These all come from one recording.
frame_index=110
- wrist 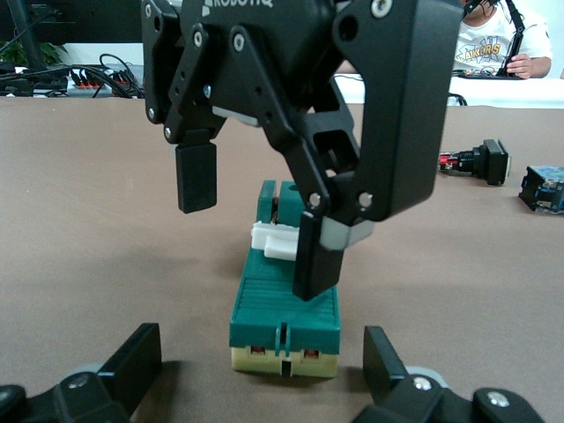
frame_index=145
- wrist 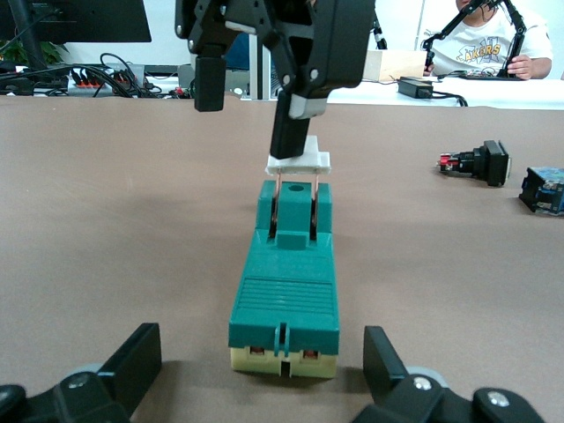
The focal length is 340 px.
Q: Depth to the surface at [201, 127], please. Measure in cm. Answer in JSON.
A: {"result_cm": 51.1}
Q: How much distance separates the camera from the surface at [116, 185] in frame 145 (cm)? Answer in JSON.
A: {"result_cm": 31.5}
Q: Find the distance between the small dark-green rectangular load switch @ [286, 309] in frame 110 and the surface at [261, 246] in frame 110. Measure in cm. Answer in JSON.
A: {"result_cm": 3.3}
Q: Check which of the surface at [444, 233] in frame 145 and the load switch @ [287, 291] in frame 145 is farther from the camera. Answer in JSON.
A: {"result": "surface at [444, 233] in frame 145"}
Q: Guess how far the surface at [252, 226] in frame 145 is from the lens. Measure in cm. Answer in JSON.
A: {"result_cm": 25.4}
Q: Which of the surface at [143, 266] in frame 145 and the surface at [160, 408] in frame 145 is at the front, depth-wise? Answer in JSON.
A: {"result": "surface at [160, 408] in frame 145"}
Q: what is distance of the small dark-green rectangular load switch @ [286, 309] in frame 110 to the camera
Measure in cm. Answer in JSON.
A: {"result_cm": 13.8}
